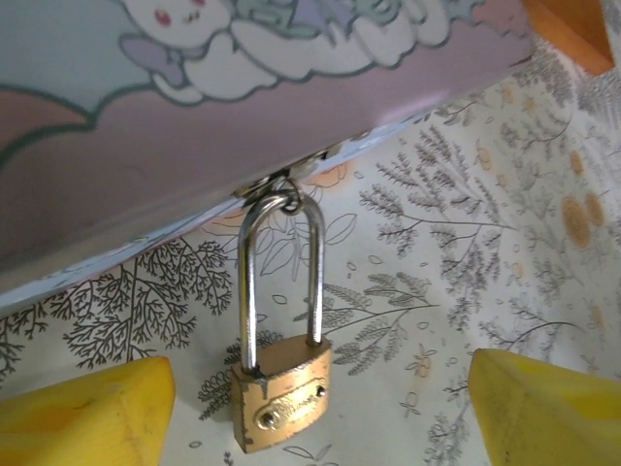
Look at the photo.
> With the camera turning leftward, would whatever is at the centre of the current view leave the shot later or earlier than the tin at (194,116)?
A. earlier
B. later
A
> Is there more horizontal room between the tin at (194,116) and the right edge of the photo than between it and the left edge?
A. yes
B. no
A
